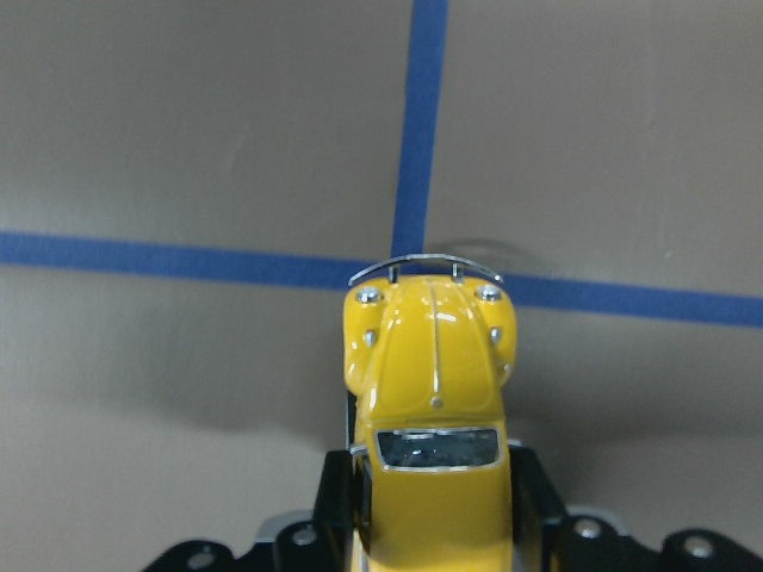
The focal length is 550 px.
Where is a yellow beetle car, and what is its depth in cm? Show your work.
Pixel: (430, 339)
Opposite edges: (355, 413), (503, 413)
Size in the image = 503 − 355 = 148 px
Actual size ≈ 3.8 cm
Distance from the camera = focal length × actual size ÷ size in the image = 550 × 3.8 ÷ 148 = 14.1 cm
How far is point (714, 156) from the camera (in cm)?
17.6
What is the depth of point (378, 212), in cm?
17.4
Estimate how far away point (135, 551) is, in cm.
18.2
